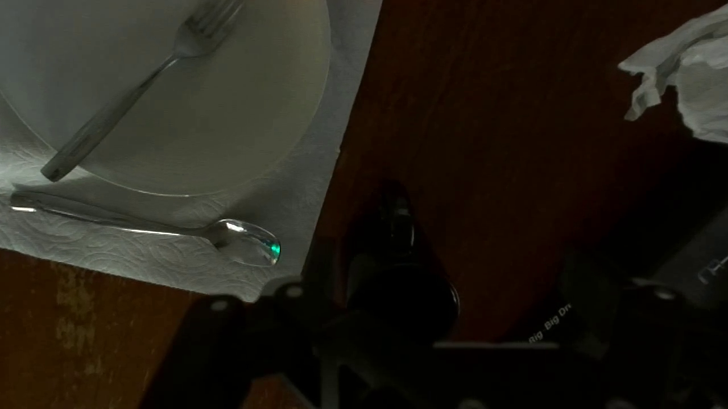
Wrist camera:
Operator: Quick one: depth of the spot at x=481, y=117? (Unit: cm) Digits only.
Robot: 34.4
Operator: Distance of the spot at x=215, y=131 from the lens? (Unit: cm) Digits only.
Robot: 31.4
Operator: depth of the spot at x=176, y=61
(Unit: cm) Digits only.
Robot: 29.5
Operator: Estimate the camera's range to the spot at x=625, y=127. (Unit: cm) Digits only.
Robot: 36.2
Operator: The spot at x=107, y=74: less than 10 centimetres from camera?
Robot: No.
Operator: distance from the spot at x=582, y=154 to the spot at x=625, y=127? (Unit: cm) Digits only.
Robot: 4.2
